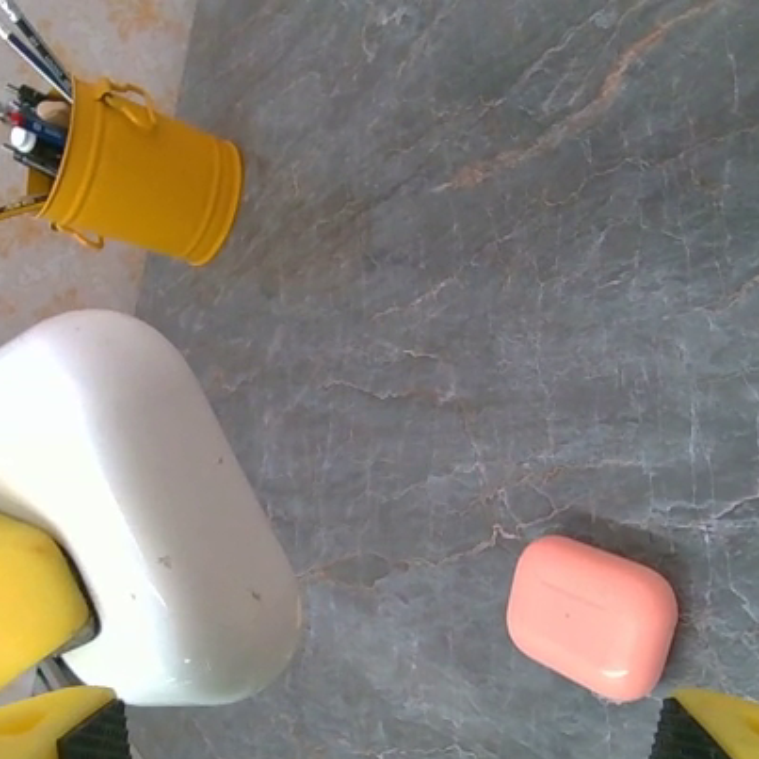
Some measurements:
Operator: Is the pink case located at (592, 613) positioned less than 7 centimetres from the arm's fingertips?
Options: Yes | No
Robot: No
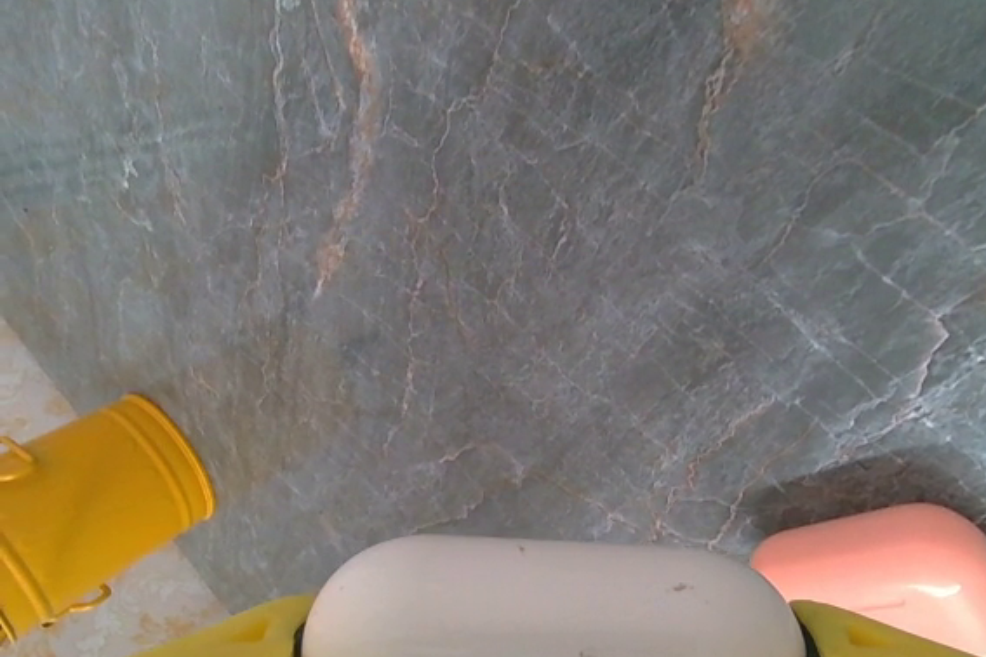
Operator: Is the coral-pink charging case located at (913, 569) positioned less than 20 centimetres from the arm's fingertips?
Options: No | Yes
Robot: Yes
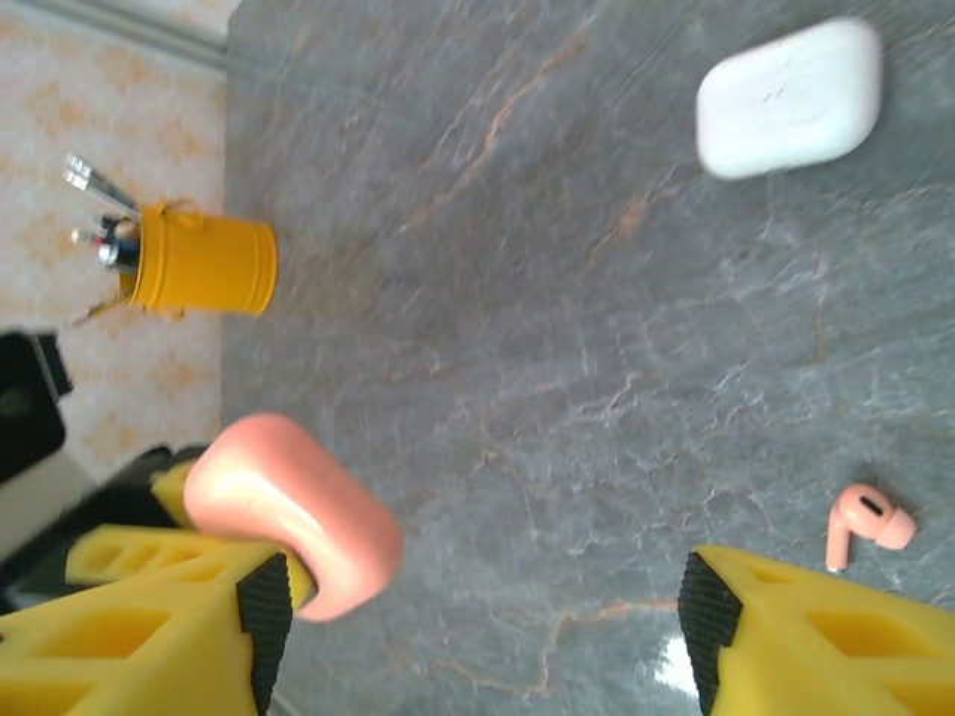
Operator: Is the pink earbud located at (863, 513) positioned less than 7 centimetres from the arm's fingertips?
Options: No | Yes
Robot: No
